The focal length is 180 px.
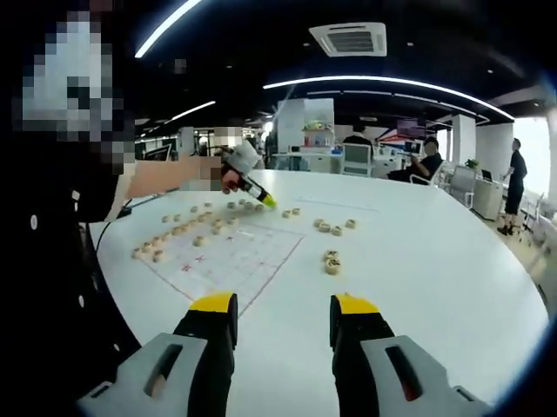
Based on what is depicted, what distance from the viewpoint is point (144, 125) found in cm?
412.4

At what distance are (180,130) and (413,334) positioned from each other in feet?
20.940

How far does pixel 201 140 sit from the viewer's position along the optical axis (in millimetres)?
5035

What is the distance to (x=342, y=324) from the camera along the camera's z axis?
7.1 centimetres

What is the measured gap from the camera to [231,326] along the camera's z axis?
7.7cm

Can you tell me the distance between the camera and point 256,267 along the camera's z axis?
282 mm

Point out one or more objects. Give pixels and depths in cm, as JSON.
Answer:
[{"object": "chessboard", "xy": [228, 261], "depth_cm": 29.6}]

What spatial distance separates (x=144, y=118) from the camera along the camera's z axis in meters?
3.879

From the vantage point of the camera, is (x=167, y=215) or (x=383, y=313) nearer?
(x=383, y=313)

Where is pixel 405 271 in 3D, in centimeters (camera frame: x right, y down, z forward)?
(19.8, 10.2, 24.0)

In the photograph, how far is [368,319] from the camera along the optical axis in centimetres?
6.9

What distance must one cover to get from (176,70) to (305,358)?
406.8 centimetres

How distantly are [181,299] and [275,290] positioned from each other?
0.441 ft

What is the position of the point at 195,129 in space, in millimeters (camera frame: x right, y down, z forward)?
(-2791, -2535, 4895)

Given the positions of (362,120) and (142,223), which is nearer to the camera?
(142,223)

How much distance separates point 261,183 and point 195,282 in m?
0.679

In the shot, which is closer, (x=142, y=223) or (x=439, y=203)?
(x=142, y=223)

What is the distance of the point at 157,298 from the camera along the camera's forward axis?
19.5cm
